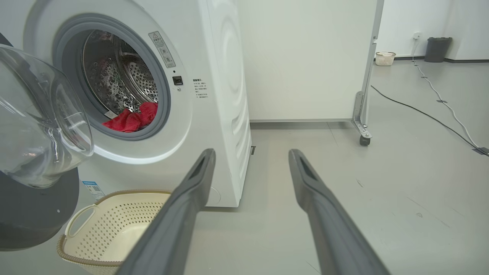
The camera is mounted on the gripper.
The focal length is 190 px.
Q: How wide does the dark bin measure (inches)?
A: About 8.1 inches
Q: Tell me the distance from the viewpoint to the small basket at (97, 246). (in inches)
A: About 21.4 inches
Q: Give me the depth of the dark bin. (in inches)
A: About 73.4 inches
